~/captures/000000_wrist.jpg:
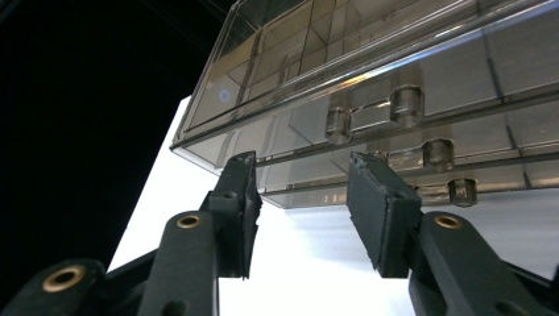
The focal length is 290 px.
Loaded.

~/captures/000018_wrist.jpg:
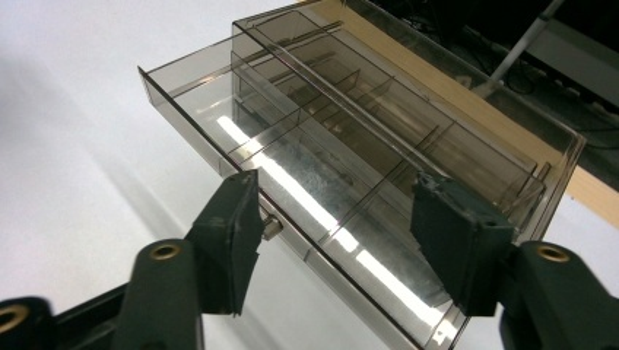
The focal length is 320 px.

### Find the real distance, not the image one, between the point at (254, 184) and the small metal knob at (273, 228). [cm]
7.6 cm.

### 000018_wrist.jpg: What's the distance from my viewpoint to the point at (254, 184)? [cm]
8.9 cm.

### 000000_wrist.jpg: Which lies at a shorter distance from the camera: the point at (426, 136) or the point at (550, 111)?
The point at (550, 111).

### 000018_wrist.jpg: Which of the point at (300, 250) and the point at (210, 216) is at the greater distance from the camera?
The point at (300, 250).

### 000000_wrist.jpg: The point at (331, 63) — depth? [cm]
10.0 cm.

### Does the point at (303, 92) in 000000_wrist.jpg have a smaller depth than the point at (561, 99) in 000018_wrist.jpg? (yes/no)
Yes.

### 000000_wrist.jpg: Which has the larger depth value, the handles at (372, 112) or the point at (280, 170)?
The point at (280, 170).

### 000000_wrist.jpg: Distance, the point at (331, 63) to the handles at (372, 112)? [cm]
2.3 cm.

